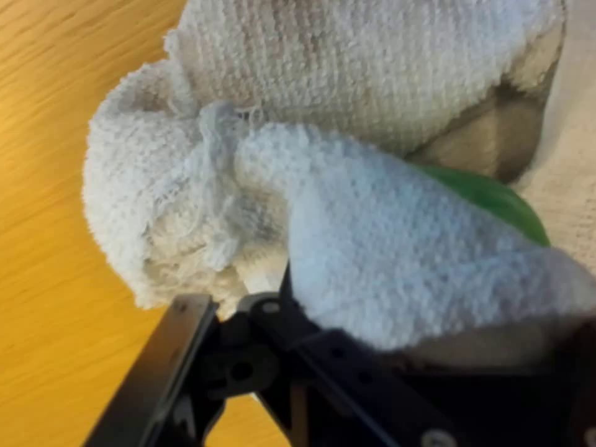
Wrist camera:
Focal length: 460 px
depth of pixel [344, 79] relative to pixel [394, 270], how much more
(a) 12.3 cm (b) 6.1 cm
b
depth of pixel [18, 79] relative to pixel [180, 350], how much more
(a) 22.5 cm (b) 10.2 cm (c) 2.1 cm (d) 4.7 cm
b
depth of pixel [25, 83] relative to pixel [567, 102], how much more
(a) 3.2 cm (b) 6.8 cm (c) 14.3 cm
a
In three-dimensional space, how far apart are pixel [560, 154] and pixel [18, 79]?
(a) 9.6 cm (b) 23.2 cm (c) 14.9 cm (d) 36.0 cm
b
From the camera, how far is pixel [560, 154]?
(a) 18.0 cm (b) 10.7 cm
a
